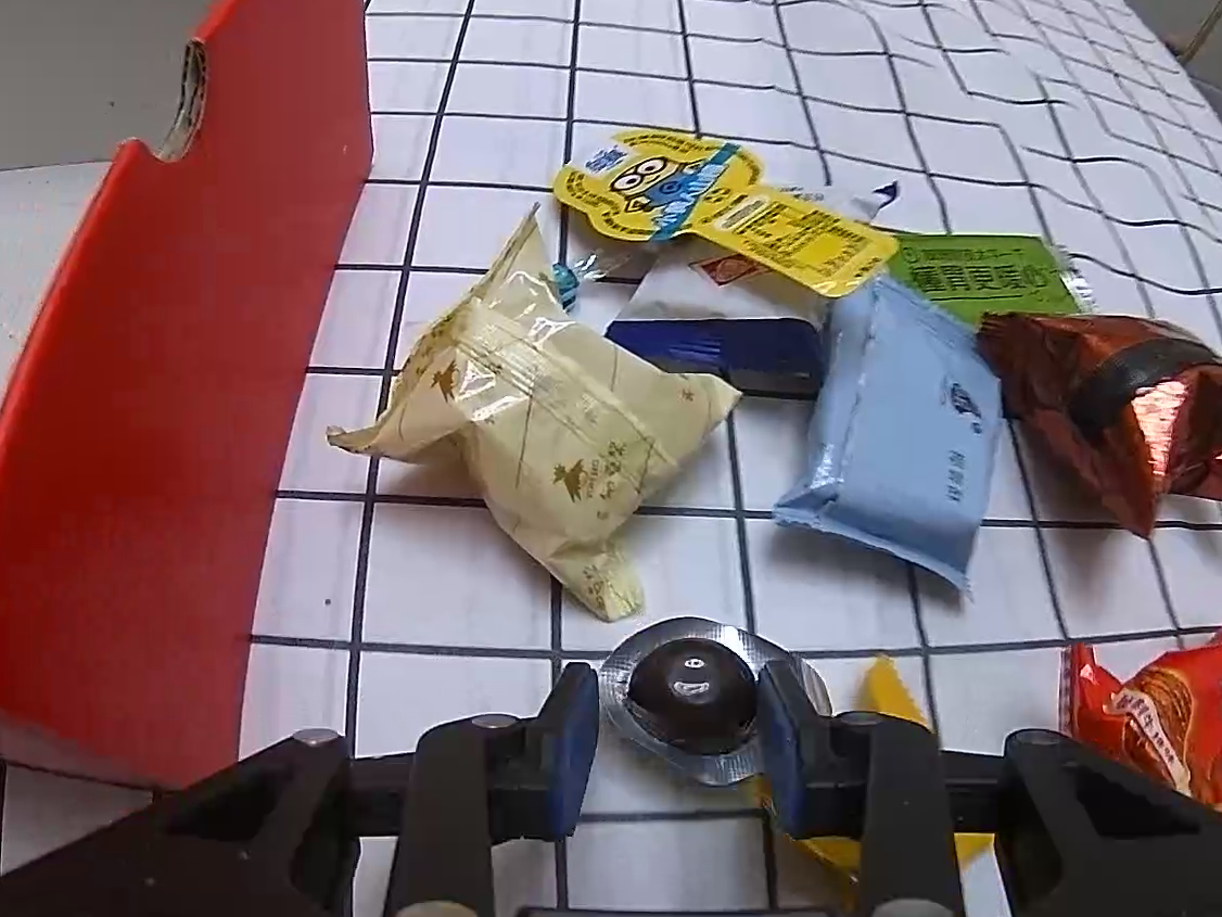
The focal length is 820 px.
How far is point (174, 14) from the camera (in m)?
0.181
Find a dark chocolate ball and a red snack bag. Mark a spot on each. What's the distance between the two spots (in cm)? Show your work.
Dark chocolate ball: at (694, 688), depth ≈ 15.4 cm
Red snack bag: at (1218, 717), depth ≈ 15.9 cm
Difference in the image plane ≈ 12.8 cm
Depth difference = 15.9 - 15.4 = 0.5 cm
Distance = √(difference in the image plane² + depth difference²) = √(12.8² + 0.5²) = 12.8 cm
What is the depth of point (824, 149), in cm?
29.2
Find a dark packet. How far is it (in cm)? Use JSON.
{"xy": [1133, 405], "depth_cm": 19.6}
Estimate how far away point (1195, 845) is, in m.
0.063
